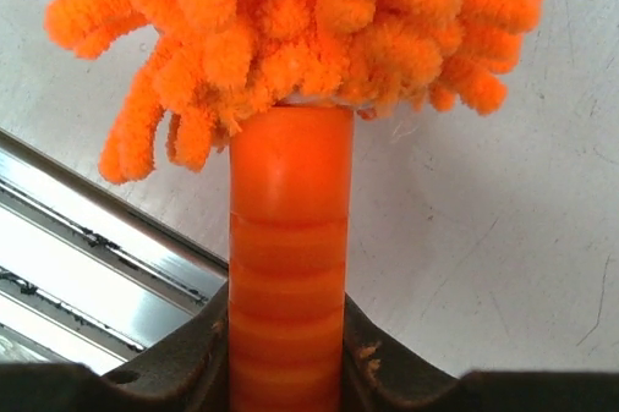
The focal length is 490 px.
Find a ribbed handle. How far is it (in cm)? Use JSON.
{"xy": [291, 150], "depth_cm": 8.8}
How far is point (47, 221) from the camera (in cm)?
18.1
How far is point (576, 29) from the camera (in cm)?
17.8
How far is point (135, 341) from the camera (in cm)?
18.8
